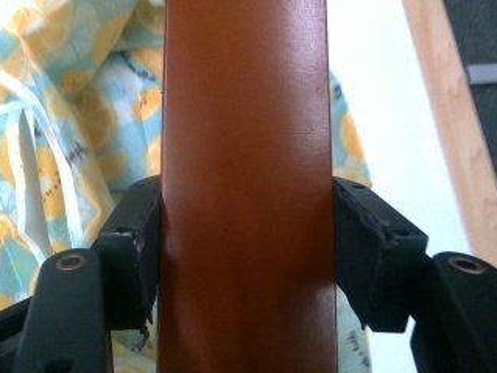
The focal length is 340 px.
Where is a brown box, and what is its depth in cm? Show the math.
Position in the image: (248, 188)
Endpoints: (162, 187), (331, 187)
Size in pixels = 331 - 162 = 169 px
Actual size ≈ 4.3 cm
Depth = focal length × actual size / size in pixels = 340 × 4.3 / 169 = 8.7 cm
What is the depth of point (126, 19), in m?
0.20
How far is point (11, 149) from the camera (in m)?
0.21
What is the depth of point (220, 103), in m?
0.09
